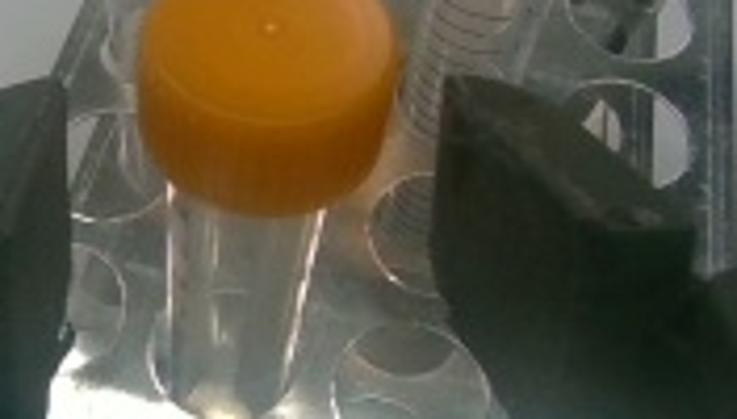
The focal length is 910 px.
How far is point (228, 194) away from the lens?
71mm

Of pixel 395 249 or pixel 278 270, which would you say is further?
pixel 395 249

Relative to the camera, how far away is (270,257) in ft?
0.283

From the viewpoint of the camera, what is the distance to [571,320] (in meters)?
0.080

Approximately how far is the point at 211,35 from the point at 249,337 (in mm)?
41

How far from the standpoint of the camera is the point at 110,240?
4.85 inches

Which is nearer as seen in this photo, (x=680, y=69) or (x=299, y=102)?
(x=299, y=102)

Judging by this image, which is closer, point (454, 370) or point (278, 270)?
point (278, 270)

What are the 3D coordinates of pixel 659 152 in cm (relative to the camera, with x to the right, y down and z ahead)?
(4.0, -0.8, 14.1)

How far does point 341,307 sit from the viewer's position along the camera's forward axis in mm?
123

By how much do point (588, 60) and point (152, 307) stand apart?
7.7 cm

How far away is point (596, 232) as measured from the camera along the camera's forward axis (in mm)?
77

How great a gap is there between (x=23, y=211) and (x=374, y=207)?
0.206ft

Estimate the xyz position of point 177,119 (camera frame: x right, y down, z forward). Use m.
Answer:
(-0.014, -0.007, 0.067)

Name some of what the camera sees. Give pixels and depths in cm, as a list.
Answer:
- orange-capped tube [261,173]: 6.9 cm

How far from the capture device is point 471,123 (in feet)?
0.305

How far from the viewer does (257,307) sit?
0.095 m

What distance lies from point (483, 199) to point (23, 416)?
48 millimetres
